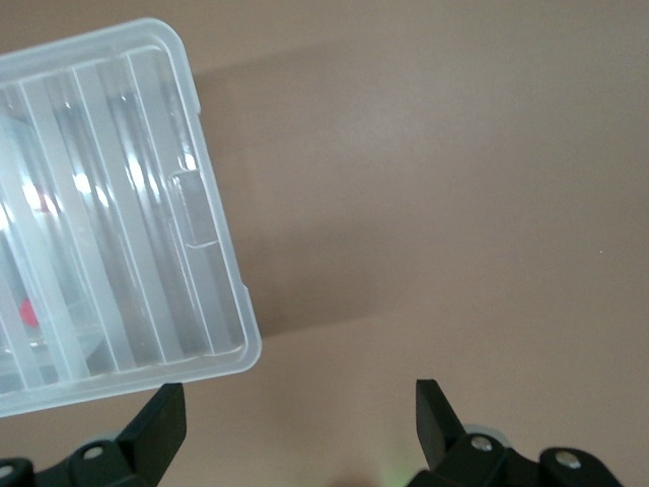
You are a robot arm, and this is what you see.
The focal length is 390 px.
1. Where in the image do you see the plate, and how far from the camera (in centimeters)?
There isn't a plate in this view.
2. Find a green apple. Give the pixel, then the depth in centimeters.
I don't see the green apple anywhere in the frame.
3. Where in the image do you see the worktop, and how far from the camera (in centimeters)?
<455, 182>, 59 centimeters
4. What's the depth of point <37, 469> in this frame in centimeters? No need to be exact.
70 centimeters
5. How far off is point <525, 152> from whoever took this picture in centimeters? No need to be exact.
58 centimeters
